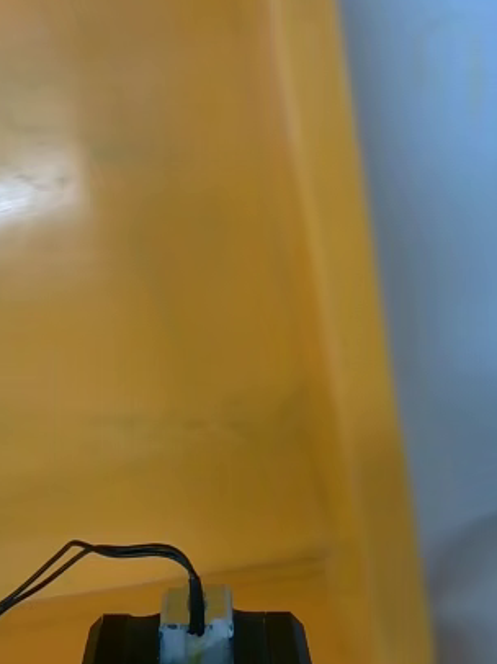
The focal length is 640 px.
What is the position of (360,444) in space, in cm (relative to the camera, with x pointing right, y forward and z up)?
(3.0, 17.8, -3.1)

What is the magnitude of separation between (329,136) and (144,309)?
0.102 metres

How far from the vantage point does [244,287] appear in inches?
9.16

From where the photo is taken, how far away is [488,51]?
0.727ft

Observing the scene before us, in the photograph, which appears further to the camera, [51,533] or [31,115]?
[51,533]

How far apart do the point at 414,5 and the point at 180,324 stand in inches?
5.30

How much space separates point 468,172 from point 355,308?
9.2 cm

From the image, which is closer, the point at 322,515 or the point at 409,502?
the point at 409,502

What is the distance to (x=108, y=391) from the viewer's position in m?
0.240

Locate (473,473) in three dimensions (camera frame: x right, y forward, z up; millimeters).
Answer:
(87, 255, -55)

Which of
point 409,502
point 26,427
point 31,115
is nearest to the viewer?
point 409,502

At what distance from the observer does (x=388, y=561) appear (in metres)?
0.186

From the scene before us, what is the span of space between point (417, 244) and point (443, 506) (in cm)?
10.4

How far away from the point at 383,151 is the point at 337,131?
73mm

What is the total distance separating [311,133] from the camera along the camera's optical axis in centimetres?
16.0

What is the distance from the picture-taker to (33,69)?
213mm

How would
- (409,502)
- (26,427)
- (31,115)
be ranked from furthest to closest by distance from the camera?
(26,427) → (31,115) → (409,502)

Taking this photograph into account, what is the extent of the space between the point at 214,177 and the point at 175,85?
1.31 inches

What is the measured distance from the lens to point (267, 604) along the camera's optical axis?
0.789 feet

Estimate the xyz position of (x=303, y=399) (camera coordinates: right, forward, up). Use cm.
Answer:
(2.0, 24.3, -2.5)

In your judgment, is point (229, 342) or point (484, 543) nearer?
point (229, 342)

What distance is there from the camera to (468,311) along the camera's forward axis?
0.241m

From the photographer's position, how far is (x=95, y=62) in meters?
0.214
